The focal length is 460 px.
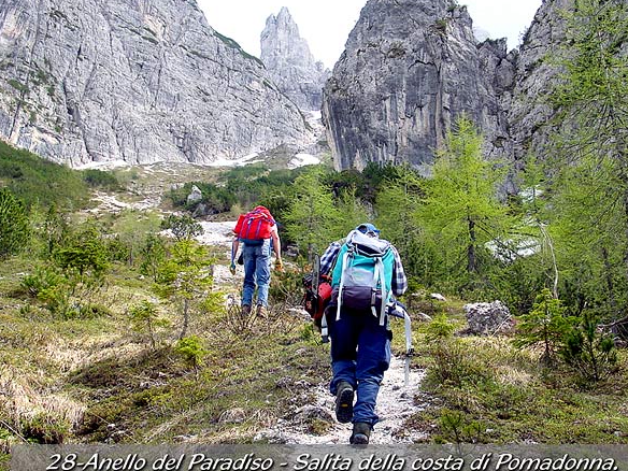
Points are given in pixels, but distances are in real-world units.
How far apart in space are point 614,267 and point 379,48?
53.0m

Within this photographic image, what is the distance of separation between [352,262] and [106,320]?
7183 millimetres

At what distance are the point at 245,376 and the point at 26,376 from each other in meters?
2.77

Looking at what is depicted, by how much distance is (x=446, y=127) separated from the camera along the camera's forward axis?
2037 inches

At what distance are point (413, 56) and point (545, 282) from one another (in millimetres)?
49834

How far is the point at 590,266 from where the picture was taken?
1038cm

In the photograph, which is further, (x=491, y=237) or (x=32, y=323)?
(x=491, y=237)

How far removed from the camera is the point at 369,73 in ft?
186

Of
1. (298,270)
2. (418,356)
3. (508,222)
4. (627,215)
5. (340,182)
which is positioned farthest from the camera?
(340,182)

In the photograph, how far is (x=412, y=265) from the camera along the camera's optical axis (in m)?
12.9

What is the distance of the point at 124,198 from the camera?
7732cm

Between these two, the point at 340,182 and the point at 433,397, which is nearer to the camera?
the point at 433,397

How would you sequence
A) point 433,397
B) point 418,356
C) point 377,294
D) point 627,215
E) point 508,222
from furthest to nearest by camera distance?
point 508,222 > point 627,215 > point 418,356 > point 433,397 > point 377,294

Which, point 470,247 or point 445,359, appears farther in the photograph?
point 470,247

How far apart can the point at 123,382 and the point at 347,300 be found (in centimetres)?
371

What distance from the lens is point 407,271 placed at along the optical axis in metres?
12.8

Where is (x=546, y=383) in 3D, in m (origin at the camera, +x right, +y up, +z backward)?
(2.60, -1.65, -5.27)

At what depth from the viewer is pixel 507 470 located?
11.6ft

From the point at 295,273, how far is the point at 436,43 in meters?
50.8

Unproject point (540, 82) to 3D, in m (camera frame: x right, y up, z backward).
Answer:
(21.80, 14.79, -44.32)

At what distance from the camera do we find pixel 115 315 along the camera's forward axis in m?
9.90

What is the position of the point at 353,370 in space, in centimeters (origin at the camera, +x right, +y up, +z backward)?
(34, -116, -400)

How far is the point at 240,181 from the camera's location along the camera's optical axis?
75.6 m
